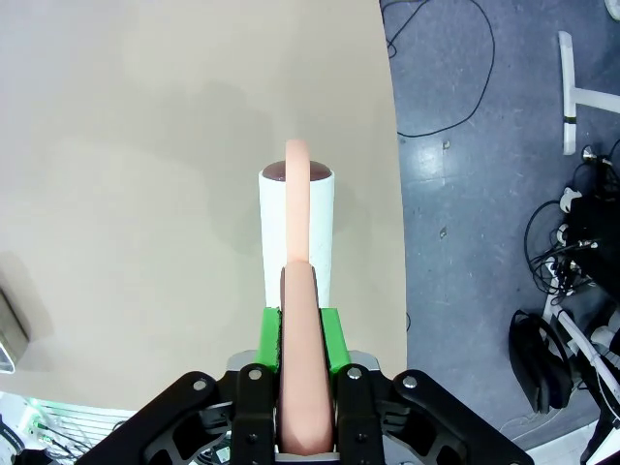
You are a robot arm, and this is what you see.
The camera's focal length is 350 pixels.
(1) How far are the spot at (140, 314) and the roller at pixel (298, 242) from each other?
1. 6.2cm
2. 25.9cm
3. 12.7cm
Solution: 2
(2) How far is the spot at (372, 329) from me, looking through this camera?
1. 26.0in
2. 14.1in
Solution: 2
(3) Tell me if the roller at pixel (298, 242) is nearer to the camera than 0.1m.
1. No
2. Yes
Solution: 1
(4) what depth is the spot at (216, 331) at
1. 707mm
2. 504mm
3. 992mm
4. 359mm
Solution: 4
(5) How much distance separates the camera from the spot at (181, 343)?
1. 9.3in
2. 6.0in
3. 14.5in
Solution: 3
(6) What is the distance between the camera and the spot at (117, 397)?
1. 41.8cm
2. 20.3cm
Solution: 1
